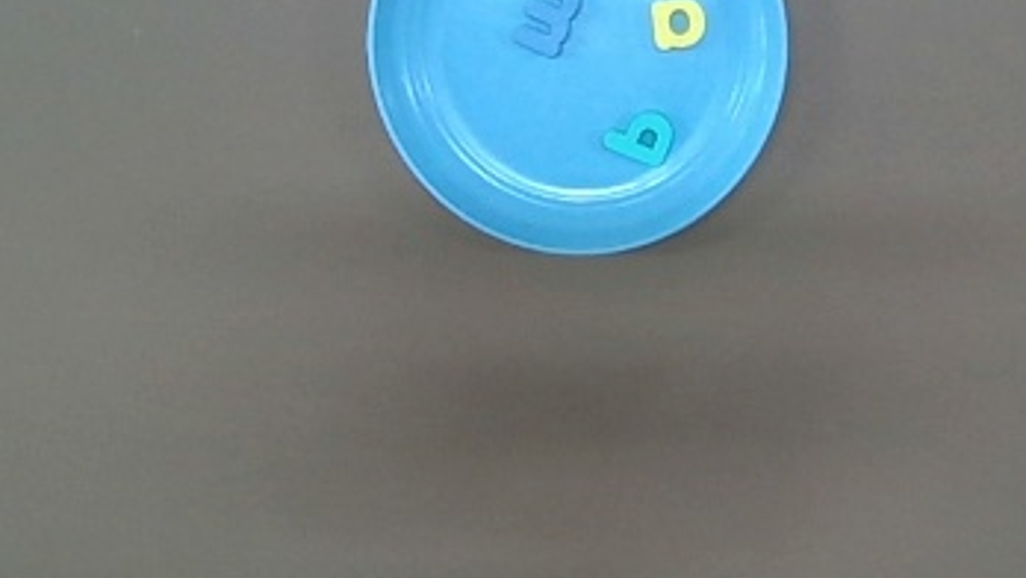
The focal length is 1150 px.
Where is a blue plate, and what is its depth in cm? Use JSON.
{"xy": [470, 151], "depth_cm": 56.2}
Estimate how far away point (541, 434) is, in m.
0.603
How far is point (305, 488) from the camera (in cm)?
61.1
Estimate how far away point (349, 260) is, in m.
0.584
